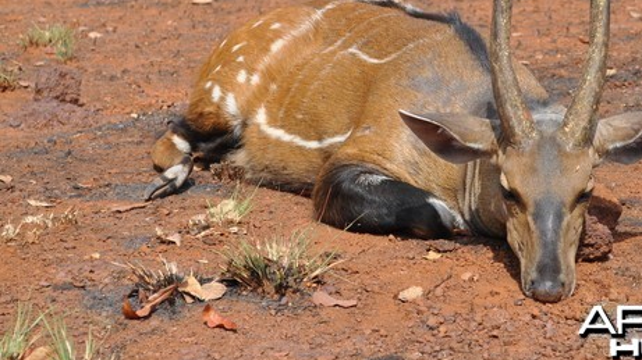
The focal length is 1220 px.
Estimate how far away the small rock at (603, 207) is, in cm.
505.5
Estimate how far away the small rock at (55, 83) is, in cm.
755.9
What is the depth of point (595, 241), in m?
4.719
